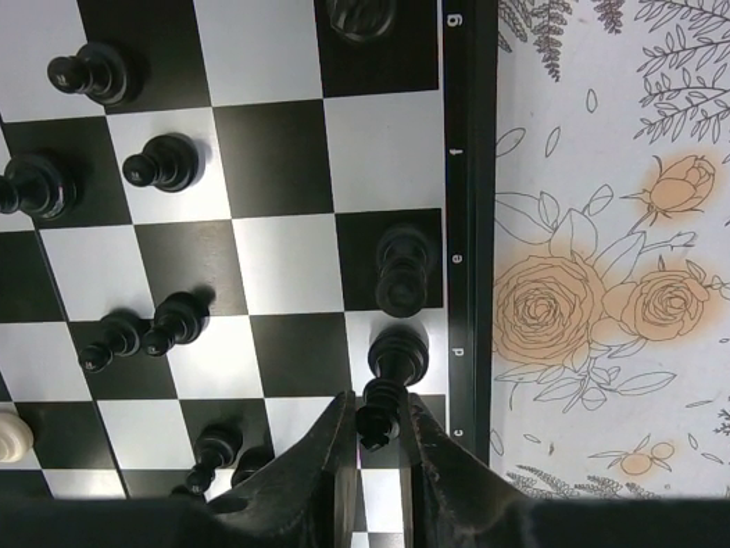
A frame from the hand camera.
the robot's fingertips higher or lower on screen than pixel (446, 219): lower
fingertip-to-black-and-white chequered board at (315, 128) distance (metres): 0.08
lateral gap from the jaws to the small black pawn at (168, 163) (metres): 0.06 left
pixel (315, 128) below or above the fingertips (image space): above
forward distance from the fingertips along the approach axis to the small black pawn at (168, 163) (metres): 0.05
